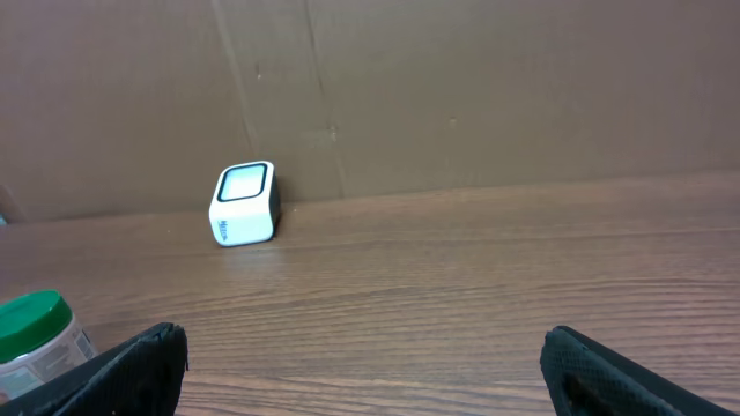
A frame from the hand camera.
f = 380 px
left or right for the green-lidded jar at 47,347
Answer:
left
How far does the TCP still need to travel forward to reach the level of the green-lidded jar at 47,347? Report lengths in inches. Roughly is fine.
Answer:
7
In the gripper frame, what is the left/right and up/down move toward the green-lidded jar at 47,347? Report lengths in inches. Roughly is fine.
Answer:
11 left, 7 down
